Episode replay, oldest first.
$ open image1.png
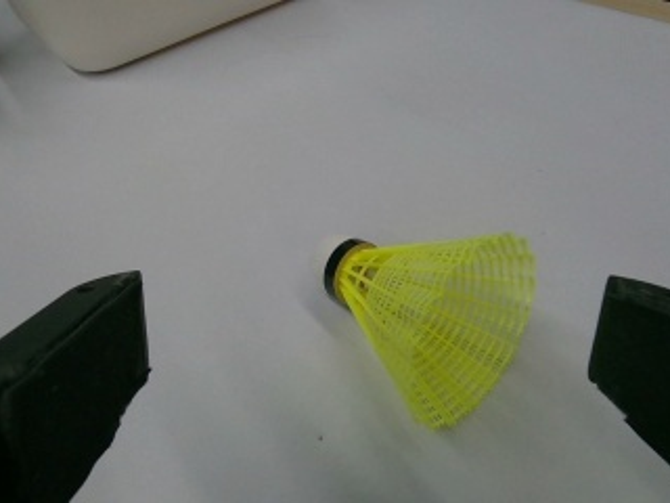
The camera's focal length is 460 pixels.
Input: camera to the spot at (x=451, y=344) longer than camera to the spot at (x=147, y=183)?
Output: nope
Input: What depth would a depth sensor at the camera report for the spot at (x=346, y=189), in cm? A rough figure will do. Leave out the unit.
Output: 23
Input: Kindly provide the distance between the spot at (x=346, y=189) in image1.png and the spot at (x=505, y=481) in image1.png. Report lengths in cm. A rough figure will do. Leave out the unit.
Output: 15
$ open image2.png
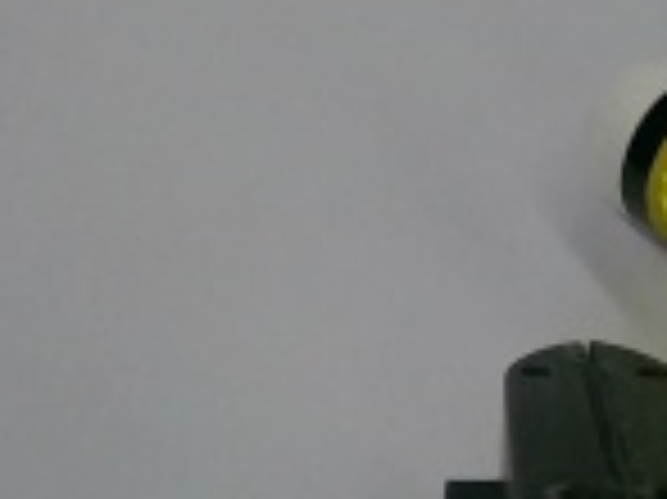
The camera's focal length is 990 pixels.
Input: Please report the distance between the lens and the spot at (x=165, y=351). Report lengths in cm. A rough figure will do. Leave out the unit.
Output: 17
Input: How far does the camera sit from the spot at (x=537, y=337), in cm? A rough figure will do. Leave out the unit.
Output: 15
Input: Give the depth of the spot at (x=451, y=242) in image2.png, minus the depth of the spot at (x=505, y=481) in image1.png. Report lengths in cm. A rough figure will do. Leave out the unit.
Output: 3
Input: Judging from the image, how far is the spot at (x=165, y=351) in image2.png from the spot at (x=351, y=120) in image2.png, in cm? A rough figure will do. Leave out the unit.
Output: 5
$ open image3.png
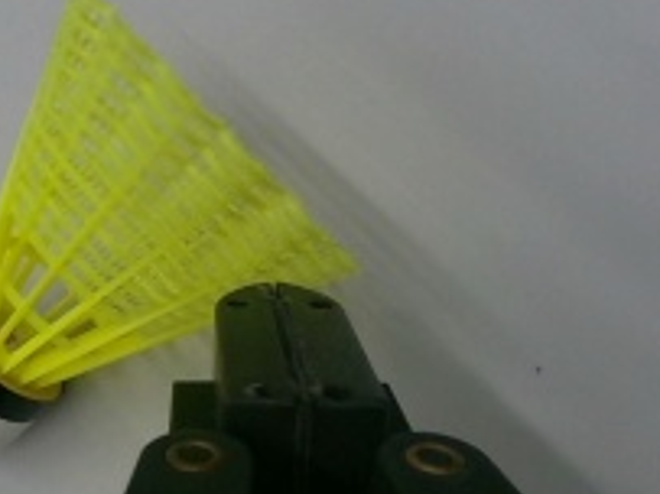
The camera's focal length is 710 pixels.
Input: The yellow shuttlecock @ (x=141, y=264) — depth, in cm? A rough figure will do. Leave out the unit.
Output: 11
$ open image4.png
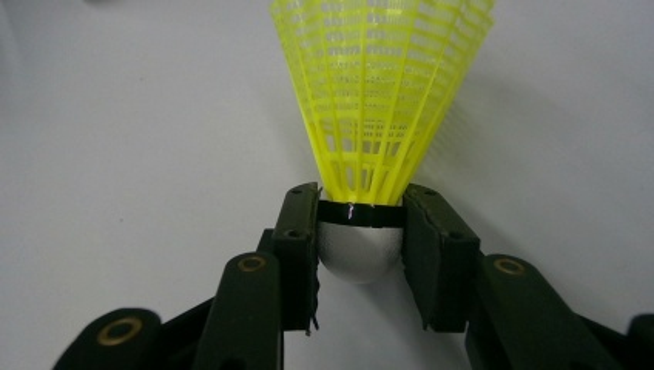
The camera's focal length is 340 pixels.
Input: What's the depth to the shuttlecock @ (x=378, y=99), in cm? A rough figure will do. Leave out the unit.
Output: 8
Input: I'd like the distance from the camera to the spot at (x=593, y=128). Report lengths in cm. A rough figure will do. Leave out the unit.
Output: 11
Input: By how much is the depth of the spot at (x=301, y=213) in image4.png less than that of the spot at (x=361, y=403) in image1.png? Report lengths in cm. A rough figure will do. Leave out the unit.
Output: 8
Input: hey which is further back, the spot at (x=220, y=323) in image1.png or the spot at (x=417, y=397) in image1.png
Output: spot at (x=220, y=323) in image1.png
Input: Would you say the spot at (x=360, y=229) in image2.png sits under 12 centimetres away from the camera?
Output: nope
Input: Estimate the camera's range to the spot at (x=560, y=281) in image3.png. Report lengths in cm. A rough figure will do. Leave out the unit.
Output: 13
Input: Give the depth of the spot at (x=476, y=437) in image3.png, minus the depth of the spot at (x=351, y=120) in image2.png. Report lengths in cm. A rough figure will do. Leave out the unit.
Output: -7
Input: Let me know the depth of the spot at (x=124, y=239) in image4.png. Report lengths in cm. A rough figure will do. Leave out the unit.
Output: 14
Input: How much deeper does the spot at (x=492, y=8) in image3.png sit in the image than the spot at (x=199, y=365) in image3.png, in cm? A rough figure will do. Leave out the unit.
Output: 5
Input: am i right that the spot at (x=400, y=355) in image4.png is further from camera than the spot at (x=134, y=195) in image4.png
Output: nope
